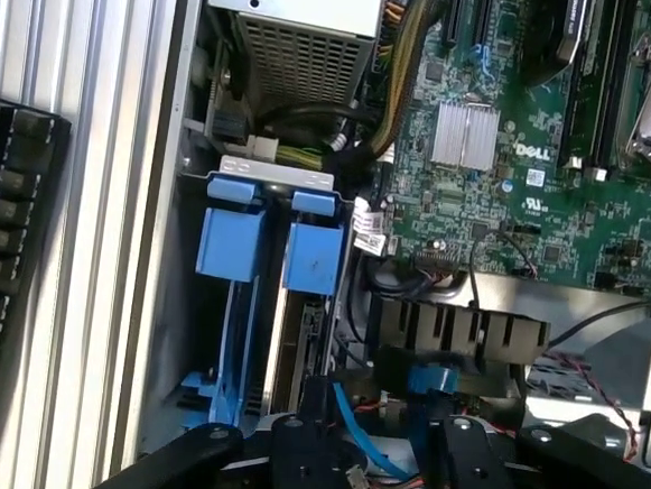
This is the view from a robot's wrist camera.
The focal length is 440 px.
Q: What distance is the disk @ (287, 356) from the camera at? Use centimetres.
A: Roughly 18.4 centimetres
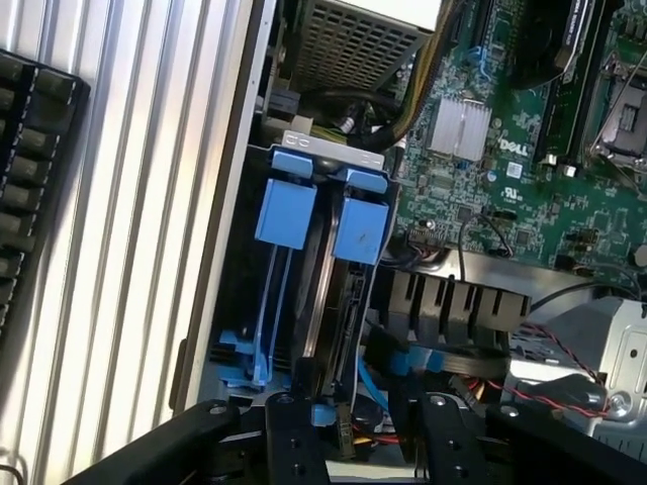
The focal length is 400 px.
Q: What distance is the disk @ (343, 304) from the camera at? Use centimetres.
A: Roughly 18.3 centimetres
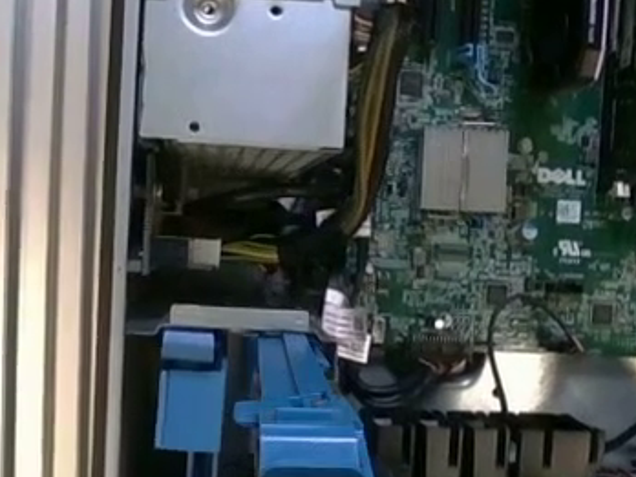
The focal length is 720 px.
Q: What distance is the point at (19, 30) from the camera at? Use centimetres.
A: Roughly 37.0 centimetres
